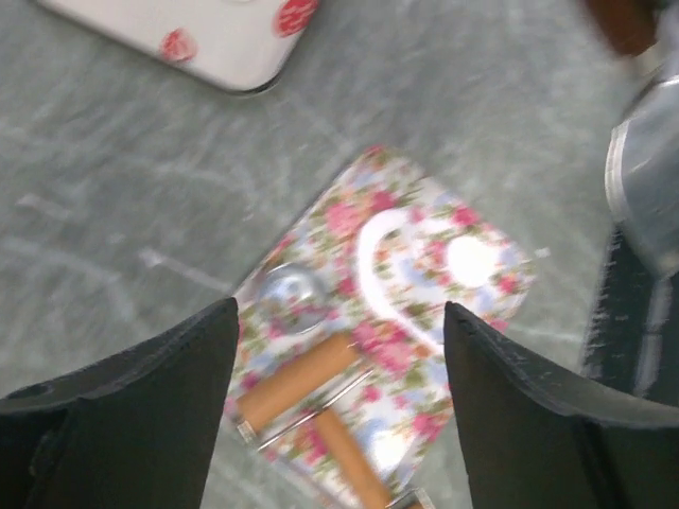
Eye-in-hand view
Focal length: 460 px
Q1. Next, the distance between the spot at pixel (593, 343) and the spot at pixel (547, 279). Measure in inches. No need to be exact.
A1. 3 inches

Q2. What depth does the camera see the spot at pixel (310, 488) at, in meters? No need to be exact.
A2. 0.38 meters

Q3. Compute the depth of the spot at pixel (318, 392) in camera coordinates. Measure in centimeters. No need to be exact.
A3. 40 centimeters

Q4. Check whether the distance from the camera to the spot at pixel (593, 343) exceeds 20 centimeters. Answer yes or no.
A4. yes

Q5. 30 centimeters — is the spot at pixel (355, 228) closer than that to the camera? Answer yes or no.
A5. no

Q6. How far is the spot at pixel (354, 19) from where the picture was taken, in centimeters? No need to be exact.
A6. 52 centimeters

